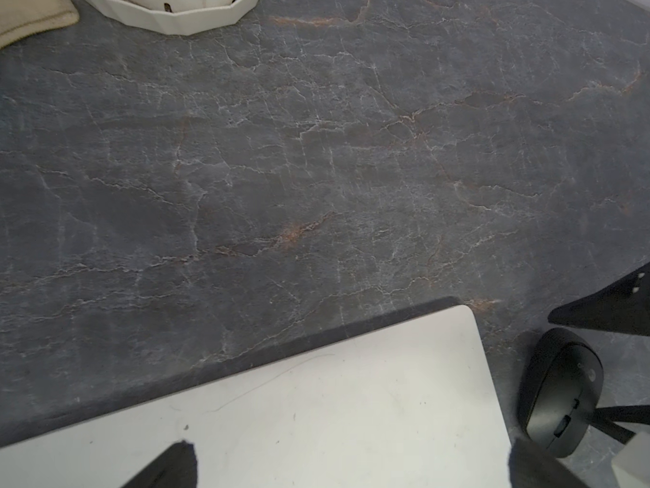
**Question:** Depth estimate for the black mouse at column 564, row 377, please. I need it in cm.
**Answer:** 25.1 centimeters

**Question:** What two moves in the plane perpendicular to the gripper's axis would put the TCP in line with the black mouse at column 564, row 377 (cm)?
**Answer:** 16.9 centimeters to the right, 8.9 centimeters down

